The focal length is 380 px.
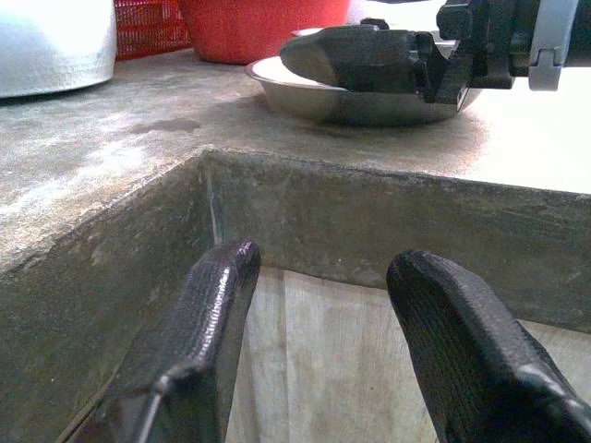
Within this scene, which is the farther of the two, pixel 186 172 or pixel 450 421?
pixel 186 172

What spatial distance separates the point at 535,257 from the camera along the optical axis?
0.178 meters

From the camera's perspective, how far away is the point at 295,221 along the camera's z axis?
213 millimetres

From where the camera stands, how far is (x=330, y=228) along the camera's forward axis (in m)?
0.208

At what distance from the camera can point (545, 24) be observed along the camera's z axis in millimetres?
145

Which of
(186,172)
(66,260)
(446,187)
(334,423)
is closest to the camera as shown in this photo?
(66,260)

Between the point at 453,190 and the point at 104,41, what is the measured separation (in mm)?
349

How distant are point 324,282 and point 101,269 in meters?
0.139

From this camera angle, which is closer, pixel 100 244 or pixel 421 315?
pixel 421 315

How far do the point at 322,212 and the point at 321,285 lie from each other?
0.223 ft

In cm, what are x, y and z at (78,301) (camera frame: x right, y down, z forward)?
(-8.5, 3.1, 14.3)

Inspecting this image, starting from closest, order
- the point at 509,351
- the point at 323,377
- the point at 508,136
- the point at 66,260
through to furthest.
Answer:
the point at 509,351 → the point at 66,260 → the point at 508,136 → the point at 323,377

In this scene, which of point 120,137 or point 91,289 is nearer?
point 91,289

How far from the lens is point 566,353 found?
21.7 centimetres

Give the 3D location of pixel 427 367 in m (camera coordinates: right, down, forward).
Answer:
(0.027, 0.031, 0.079)

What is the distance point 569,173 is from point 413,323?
0.467 ft

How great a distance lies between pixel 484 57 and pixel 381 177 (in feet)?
0.245

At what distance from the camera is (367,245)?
0.206 meters

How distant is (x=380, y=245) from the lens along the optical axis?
203 mm

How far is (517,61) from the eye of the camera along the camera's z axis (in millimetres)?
170

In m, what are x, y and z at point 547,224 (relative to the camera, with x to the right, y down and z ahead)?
(0.112, 0.002, 0.168)

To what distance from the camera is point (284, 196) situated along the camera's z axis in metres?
0.206
